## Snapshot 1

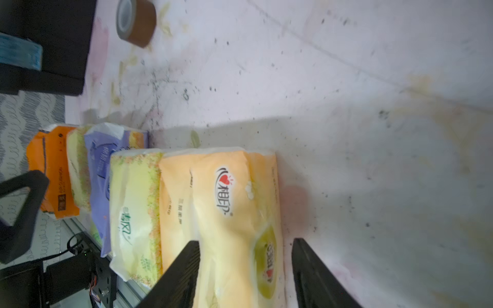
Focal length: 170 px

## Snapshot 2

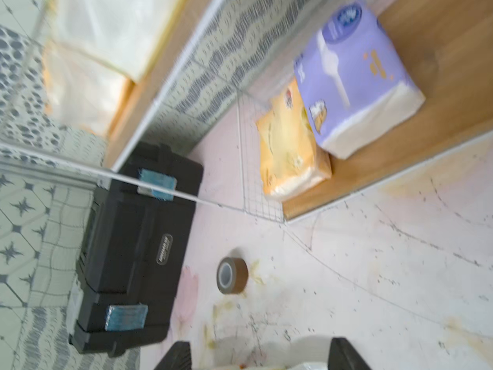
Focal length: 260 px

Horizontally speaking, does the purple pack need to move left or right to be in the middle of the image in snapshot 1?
Right

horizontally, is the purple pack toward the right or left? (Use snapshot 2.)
Right

